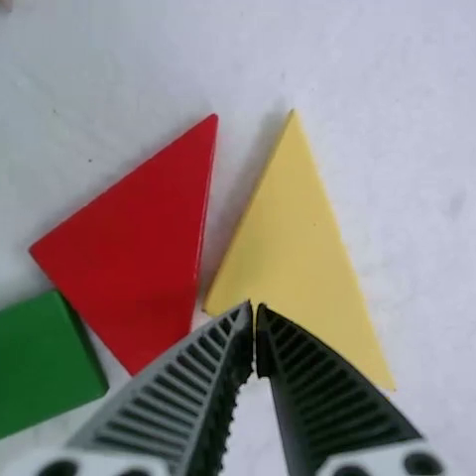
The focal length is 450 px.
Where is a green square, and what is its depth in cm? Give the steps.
Location: (20, 362)
Edge pixels: (3, 309), (48, 419)
Apparent size = sqrt((48 - 3)^2 + (419 - 309)^2) = 119 px
Real size ≈ 3.2 cm
Depth = focal length * real size / apparent size = 450 * 3.2 / 119 = 12.1 cm
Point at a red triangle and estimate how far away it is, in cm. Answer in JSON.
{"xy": [135, 264], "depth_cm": 12.7}
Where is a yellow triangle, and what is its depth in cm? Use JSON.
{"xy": [294, 268], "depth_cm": 13.1}
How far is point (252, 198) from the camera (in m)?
0.128
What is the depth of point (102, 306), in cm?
12.6
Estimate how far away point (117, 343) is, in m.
0.128
